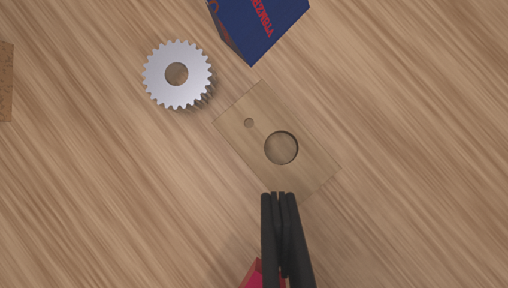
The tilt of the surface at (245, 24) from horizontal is 63°.
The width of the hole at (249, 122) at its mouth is 0.2 in.
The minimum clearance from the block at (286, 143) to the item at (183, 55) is 0.6 in.
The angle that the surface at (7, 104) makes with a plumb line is 18°.
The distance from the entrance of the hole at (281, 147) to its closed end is 0.5 in.
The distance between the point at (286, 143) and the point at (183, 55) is 3.0 in.
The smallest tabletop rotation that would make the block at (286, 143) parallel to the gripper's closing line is 50°.
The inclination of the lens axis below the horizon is 85°.
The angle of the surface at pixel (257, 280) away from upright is 90°.
